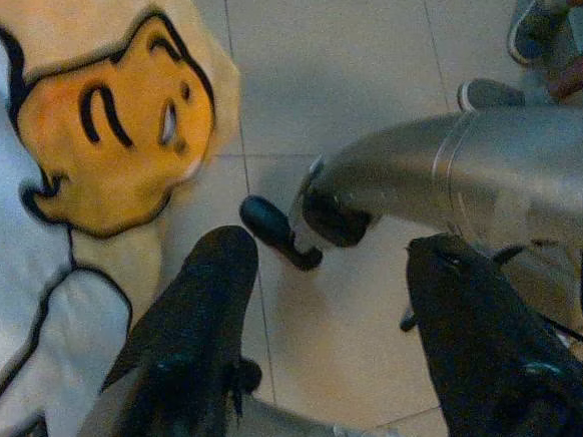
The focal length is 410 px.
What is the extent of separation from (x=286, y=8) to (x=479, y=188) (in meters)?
0.747

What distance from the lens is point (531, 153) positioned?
243mm

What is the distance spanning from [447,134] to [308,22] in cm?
69.2

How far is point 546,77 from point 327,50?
0.724 meters

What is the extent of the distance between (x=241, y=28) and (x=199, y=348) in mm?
853

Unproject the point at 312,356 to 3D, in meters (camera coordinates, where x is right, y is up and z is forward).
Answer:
(0.037, -0.252, 0.742)

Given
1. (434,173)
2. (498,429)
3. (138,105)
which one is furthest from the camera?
(434,173)

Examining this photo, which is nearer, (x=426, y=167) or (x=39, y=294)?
(x=39, y=294)

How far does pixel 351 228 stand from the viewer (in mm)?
471

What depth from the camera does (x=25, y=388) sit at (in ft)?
0.501

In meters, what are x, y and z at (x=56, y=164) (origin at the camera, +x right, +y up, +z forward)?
(-0.110, 0.025, 0.191)

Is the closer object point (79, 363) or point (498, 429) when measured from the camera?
point (498, 429)

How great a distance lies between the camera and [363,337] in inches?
31.02

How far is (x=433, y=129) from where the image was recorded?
1.011ft

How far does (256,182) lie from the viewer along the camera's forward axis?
2.512 feet

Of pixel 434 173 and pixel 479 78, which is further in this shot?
pixel 479 78

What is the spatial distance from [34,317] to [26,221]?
41 mm

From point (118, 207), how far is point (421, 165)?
211 mm

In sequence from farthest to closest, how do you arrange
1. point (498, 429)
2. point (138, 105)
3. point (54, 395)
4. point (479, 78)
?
1. point (479, 78)
2. point (138, 105)
3. point (54, 395)
4. point (498, 429)

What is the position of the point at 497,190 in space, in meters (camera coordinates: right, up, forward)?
(0.131, 0.017, 0.257)

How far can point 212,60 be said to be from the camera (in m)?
0.268

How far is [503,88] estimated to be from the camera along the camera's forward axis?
106.0 cm

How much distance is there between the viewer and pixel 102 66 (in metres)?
0.200
